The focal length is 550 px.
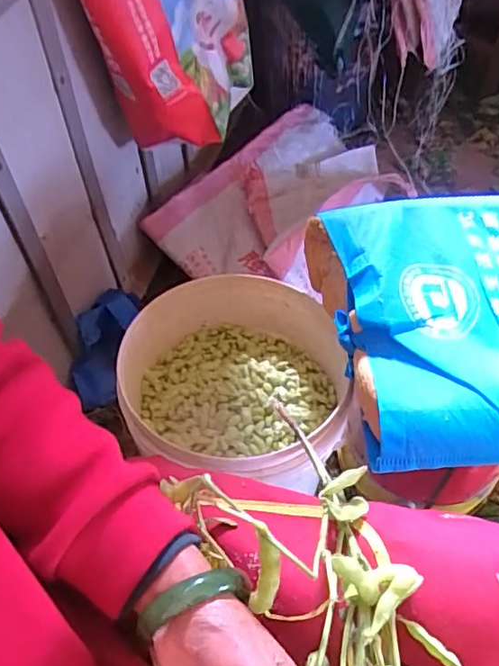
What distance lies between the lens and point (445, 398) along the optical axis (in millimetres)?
514

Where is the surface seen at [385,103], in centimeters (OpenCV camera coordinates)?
(32.6, -49.8, 140.9)

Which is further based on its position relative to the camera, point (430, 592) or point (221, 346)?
point (221, 346)

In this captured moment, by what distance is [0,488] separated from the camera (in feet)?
1.065

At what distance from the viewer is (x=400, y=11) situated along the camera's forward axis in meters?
1.176

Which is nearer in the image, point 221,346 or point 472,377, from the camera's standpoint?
point 472,377

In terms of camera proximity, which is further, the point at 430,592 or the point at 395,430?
the point at 395,430

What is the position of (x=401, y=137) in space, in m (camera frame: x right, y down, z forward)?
(0.367, -0.429, 1.406)

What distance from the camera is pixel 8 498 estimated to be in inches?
12.68

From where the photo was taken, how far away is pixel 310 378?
0.723 meters

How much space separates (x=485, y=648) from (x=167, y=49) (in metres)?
0.766

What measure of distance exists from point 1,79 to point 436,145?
40.89 inches

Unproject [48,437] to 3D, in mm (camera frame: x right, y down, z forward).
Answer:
(-120, 69, 345)

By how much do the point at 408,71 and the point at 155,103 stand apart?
68.5 centimetres

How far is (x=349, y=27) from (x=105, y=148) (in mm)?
565

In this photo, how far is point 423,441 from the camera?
19.95 inches

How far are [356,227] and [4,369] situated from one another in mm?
400

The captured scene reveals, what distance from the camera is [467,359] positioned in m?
0.546

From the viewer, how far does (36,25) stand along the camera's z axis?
0.728 metres

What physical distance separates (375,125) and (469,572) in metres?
1.190

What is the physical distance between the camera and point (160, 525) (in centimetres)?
31.3

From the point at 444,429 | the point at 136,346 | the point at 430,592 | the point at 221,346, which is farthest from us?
the point at 221,346

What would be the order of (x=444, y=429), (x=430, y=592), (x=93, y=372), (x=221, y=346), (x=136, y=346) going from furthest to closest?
(x=93, y=372)
(x=221, y=346)
(x=136, y=346)
(x=444, y=429)
(x=430, y=592)
